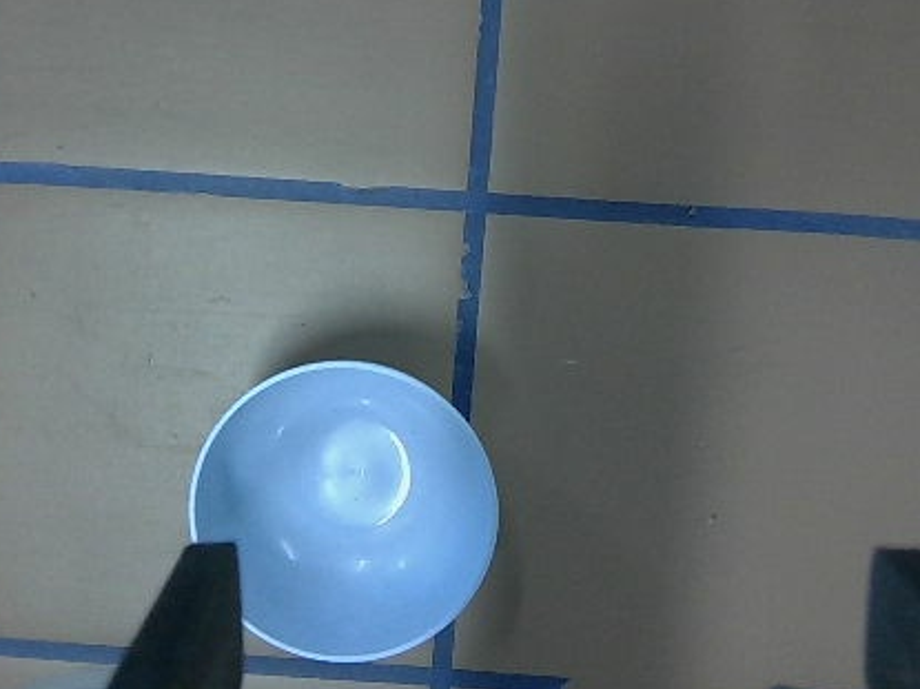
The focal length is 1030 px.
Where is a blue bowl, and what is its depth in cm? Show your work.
Position in the image: (344, 477)
Endpoints: (269, 381), (427, 638)
Span in the image = √((427 − 269)² + (638 − 381)²) = 302 px
Actual span ≈ 13.5 cm
Depth = focal length × actual span ÷ span in the image = 1030 × 13.5 ÷ 302 = 46.0 cm
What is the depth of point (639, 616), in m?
0.513
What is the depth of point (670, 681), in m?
0.517
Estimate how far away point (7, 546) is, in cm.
51.7
